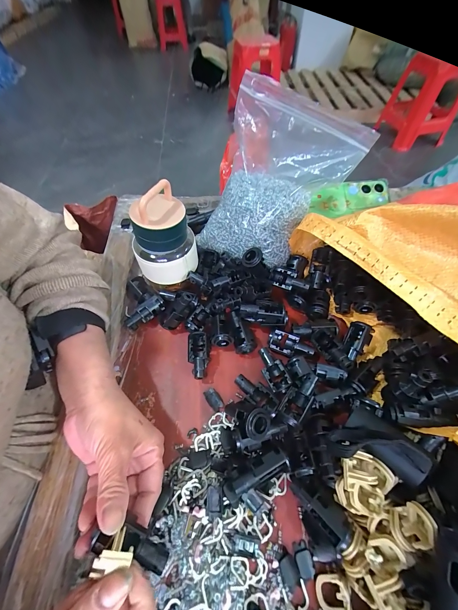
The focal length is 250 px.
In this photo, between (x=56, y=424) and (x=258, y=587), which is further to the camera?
(x=56, y=424)

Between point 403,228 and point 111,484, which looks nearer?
point 111,484

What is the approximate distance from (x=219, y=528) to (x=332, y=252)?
31.5 centimetres

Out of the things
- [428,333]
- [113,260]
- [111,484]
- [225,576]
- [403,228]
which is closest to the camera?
[111,484]

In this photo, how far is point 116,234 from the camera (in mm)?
390

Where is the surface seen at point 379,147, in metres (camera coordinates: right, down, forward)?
(1.024, -1.076, 1.679)

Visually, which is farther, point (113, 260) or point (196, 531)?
point (113, 260)

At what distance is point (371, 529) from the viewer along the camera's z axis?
19.4 cm

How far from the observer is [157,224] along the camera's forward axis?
10.14 inches

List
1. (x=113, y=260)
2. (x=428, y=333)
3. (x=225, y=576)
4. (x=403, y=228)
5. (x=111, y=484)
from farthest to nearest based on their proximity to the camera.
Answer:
(x=113, y=260) > (x=428, y=333) > (x=403, y=228) > (x=225, y=576) > (x=111, y=484)

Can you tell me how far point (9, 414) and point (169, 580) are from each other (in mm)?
182

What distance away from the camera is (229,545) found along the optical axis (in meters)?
0.207

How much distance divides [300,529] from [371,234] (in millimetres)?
281

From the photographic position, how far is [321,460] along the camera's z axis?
0.704ft

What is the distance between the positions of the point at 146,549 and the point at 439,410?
0.897ft

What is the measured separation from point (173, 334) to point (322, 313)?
7.41 inches

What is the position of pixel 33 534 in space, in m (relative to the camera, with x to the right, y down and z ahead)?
(-0.163, 0.191, 0.205)

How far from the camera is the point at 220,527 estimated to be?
21.1 cm

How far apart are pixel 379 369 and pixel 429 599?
169mm

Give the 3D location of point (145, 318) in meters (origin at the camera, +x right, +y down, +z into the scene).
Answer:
(-0.104, 0.017, 0.308)

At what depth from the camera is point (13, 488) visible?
197 mm

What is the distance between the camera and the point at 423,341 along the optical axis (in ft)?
0.868

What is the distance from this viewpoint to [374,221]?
241 millimetres
